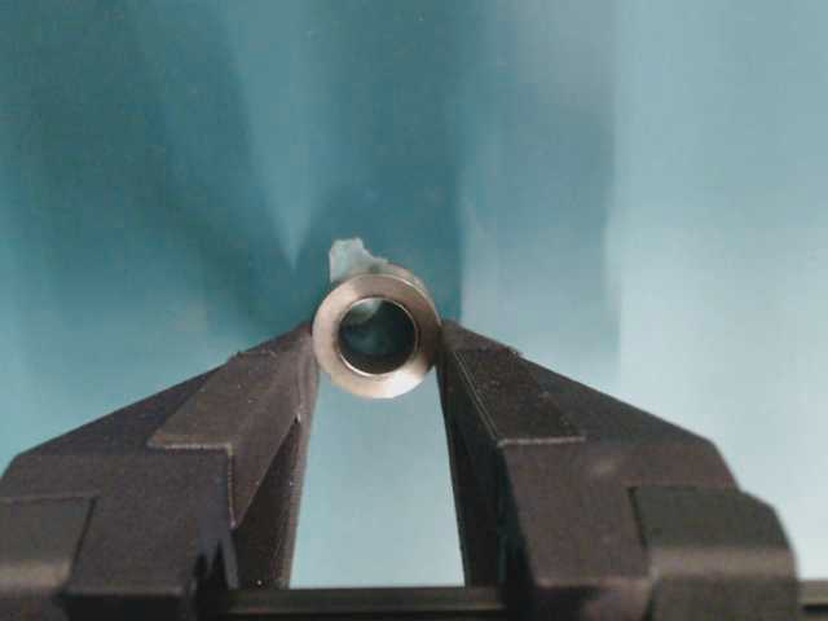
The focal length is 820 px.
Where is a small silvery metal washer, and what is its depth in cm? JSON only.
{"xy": [383, 309], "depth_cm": 15.7}
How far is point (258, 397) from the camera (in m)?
0.099
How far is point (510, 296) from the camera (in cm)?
14.0
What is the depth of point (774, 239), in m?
0.138
